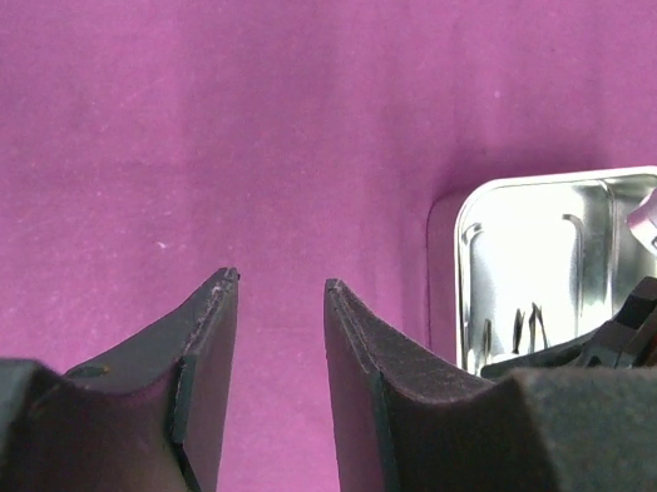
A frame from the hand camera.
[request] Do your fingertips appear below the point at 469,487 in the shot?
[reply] No.
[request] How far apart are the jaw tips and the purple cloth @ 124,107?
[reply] I'd put it at 16.2 cm.
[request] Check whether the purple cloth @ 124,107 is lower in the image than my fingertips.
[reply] No.
